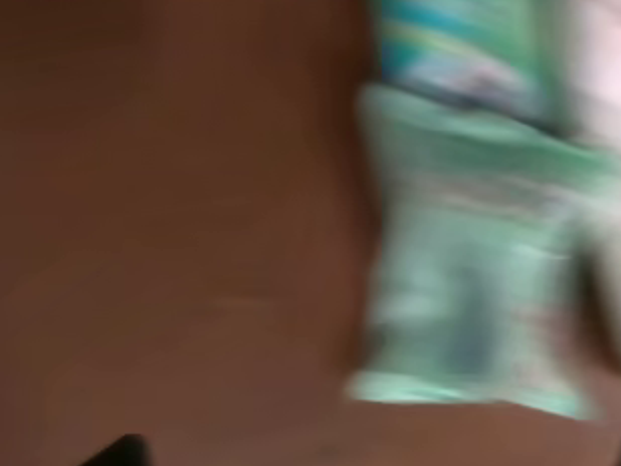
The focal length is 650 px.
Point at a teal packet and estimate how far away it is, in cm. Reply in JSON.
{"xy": [487, 183], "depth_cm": 22.1}
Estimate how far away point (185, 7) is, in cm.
26.1
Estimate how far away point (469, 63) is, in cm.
22.7
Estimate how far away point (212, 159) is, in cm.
27.4
